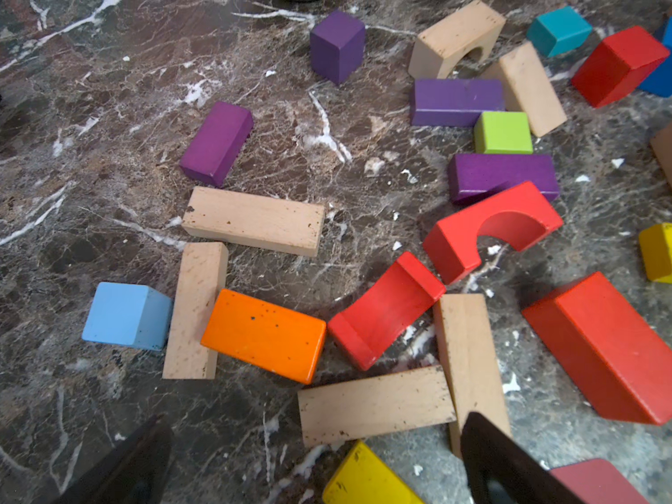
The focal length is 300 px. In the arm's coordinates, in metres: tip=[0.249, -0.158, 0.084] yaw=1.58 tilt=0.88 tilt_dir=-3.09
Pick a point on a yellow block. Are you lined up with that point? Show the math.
Yellow block: pixel (375, 497)
Spot straight below the gripper: (320, 417)
Offset right in the picture: about 0.024 m
Offset up in the picture: about -0.030 m
Picture right, in the arm's axes = (cos(yaw), sin(yaw)) = (cos(1.58), sin(1.58)) = (-0.009, 1.000)
Picture up, in the arm's axes = (-sin(yaw), cos(yaw)) = (-1.000, -0.009)
Move = offset right * picture right + offset up * picture up = 0.024 * (-0.009, 1.000) + (-0.030) * (-1.000, -0.009) = (0.030, 0.024) m
New position = tip + move = (0.249, -0.158) + (0.030, 0.024) = (0.279, -0.134) m
Distance to move = sqrt(0.030^2 + 0.024^2) = 0.038 m
Lined up (within 0.02 m)? 0.038 >= 0.02, so no
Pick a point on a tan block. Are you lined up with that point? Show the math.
Tan block: pixel (375, 404)
Spot straight below the gripper: (320, 417)
Offset right in the picture: about 0.027 m
Offset up in the picture: about 0.006 m
Picture right, in the arm's axes = (cos(yaw), sin(yaw)) = (cos(1.58), sin(1.58)) = (-0.009, 1.000)
Picture up, in the arm's axes = (-sin(yaw), cos(yaw)) = (-1.000, -0.009)
Move = offset right * picture right + offset up * picture up = 0.027 * (-0.009, 1.000) + 0.006 * (-1.000, -0.009) = (-0.006, 0.027) m
New position = tip + move = (0.249, -0.158) + (-0.006, 0.027) = (0.243, -0.131) m
Distance to move = sqrt((-0.006)^2 + 0.027^2) = 0.028 m
Lined up (within 0.02 m)? 0.028 >= 0.02, so no
